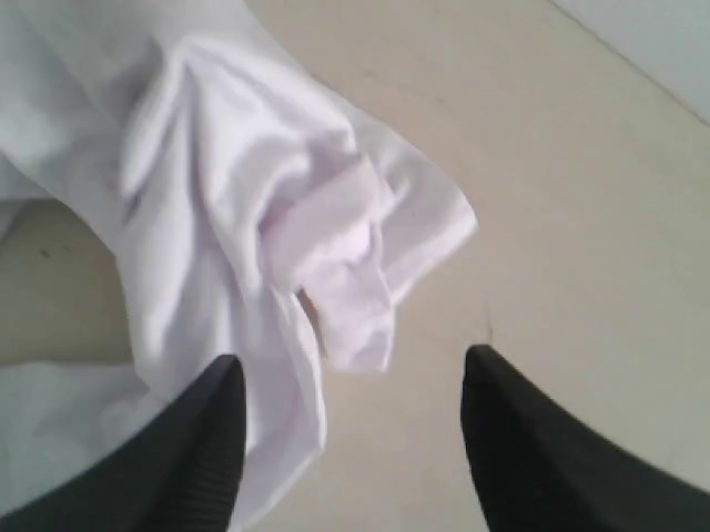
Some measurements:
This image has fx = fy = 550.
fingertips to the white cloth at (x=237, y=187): 22.2 cm.
